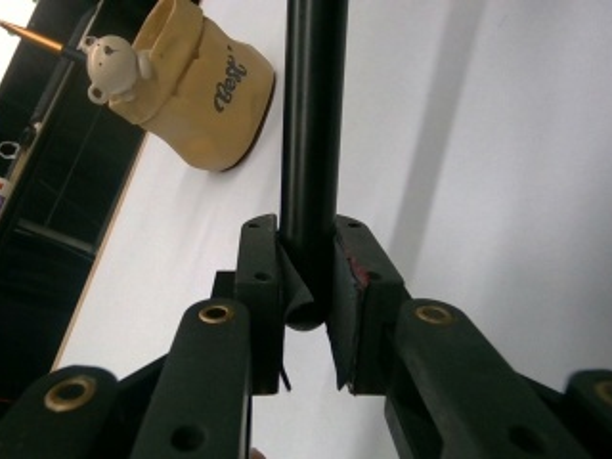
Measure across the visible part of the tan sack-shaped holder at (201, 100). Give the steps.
Real span ≈ 7.0 cm
Edges: (160, 137), (230, 38)
Apparent span = √((230 − 160)² + (137 − 38)²) = 121 px
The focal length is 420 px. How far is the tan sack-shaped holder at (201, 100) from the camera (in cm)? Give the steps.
Distance = focal length × real span / apparent span = 420 × 7.0 / 121 = 24.3 cm
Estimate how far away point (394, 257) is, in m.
0.145
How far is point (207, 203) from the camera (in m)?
0.276
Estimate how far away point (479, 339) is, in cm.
6.4
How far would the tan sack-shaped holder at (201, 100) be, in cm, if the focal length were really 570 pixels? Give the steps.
Distance = focal length × real span / apparent span = 570 × 7.0 / 121 = 33.0 cm
